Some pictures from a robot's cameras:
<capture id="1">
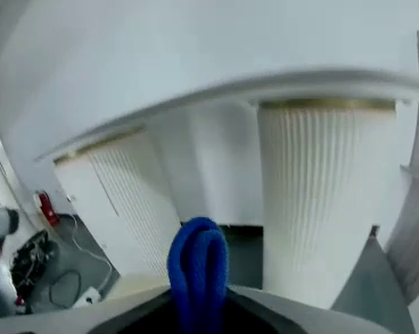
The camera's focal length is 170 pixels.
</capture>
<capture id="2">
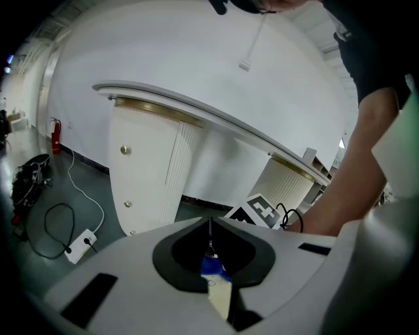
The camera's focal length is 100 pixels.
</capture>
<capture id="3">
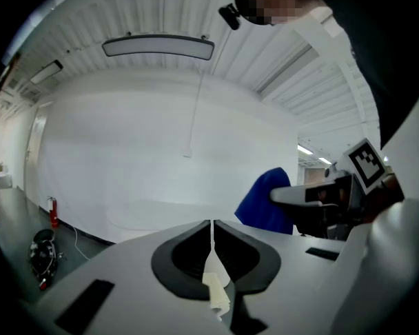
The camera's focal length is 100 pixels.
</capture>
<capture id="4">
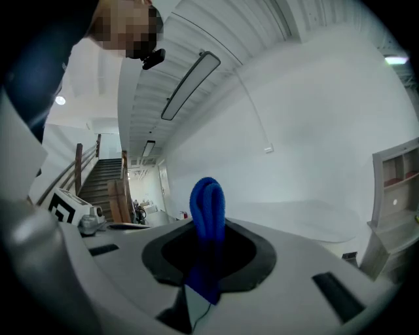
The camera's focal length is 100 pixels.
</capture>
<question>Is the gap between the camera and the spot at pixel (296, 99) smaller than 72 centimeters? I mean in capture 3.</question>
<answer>nope</answer>
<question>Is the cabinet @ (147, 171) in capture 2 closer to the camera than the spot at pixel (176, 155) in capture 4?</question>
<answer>yep</answer>
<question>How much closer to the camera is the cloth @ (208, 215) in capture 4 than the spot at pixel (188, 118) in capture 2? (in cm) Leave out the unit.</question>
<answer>18.5</answer>
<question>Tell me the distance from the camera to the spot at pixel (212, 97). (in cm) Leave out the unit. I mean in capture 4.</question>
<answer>139.7</answer>
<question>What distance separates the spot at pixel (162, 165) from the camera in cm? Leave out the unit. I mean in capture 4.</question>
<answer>335.4</answer>
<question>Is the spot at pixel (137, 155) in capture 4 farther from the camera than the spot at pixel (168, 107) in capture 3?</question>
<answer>yep</answer>
